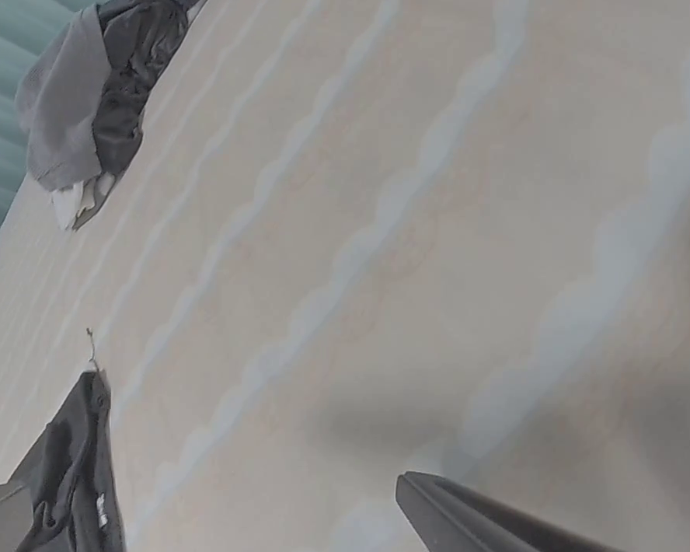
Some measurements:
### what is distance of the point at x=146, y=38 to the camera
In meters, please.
0.370 meters

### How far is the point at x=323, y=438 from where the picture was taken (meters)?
0.138 meters

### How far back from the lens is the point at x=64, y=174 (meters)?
0.316 meters

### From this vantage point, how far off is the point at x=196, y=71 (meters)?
0.329 meters

